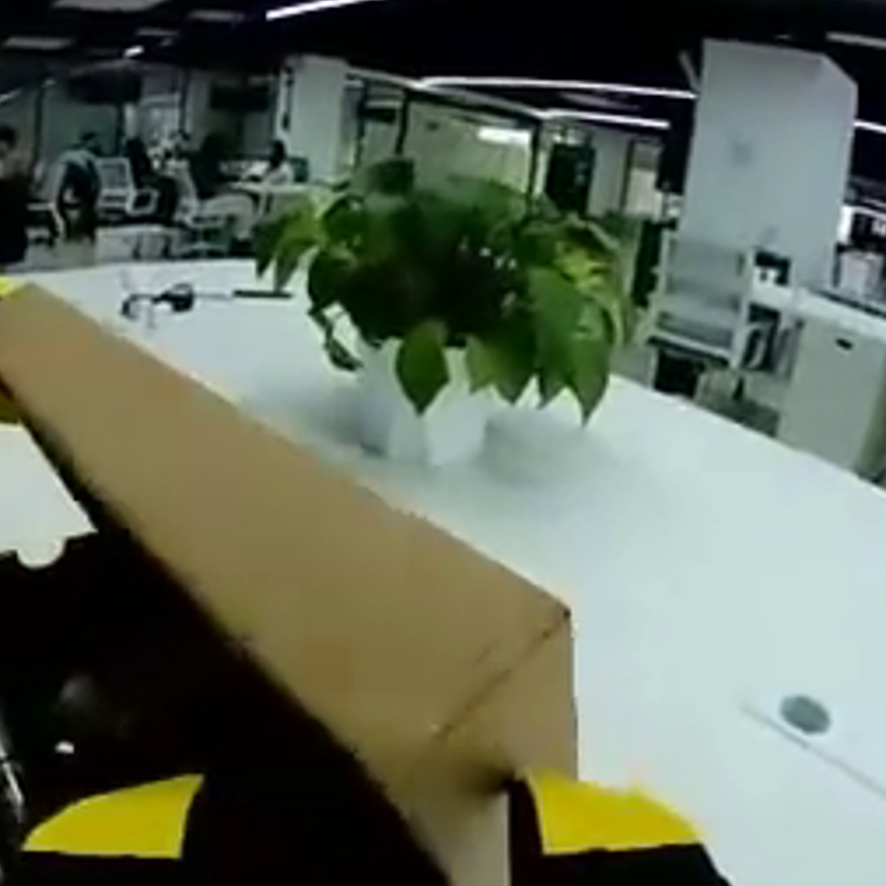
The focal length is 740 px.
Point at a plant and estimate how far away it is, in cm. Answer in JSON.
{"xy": [481, 271], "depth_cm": 62.0}
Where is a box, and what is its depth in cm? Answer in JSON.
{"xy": [250, 593], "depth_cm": 12.8}
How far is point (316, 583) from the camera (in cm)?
13.0
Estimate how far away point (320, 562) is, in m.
0.134
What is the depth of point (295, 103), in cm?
584.0
